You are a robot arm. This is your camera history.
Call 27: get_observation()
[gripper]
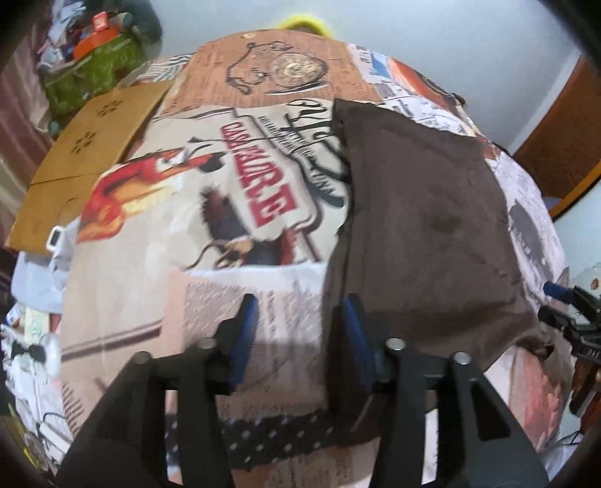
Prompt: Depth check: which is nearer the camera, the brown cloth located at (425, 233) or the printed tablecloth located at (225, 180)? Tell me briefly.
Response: Going with the brown cloth.

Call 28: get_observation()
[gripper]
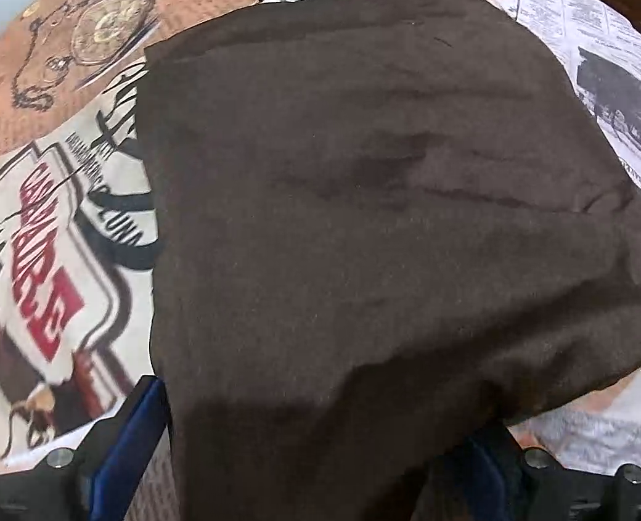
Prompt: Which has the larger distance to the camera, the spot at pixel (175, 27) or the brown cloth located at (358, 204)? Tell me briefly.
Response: It would be the spot at pixel (175, 27).

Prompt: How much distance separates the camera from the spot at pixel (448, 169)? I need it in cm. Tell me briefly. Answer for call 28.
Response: The spot at pixel (448, 169) sits about 14.2 centimeters away.

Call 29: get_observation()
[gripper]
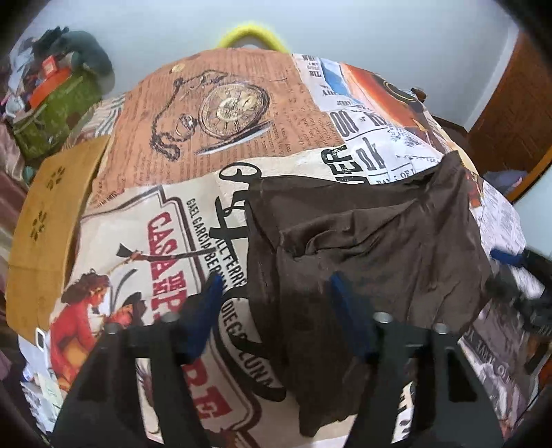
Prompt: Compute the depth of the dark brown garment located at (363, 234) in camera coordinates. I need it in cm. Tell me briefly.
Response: Roughly 16.4 centimeters.

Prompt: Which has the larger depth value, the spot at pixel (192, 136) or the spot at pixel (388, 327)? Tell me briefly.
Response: The spot at pixel (192, 136) sits farther back.

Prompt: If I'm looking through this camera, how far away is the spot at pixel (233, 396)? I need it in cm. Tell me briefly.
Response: It's roughly 11.3 centimeters from the lens.

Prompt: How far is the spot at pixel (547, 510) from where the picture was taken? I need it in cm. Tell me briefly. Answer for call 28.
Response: I'd say 5.2 centimeters.

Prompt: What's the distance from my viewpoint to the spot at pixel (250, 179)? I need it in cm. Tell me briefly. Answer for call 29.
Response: It's about 25.1 centimeters away.

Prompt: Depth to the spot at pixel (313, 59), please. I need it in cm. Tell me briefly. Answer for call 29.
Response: The camera is 40.7 centimeters from the spot at pixel (313, 59).

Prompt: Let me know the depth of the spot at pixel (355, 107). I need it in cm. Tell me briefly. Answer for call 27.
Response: The camera is 26.3 centimeters from the spot at pixel (355, 107).

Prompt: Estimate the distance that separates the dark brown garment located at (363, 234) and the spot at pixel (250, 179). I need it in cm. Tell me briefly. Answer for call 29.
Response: Just about 14.8 centimeters.

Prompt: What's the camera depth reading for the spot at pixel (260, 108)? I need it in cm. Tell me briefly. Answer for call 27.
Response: Maybe 35.5 centimeters.

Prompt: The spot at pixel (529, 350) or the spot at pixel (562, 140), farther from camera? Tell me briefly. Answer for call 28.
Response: Probably the spot at pixel (562, 140).

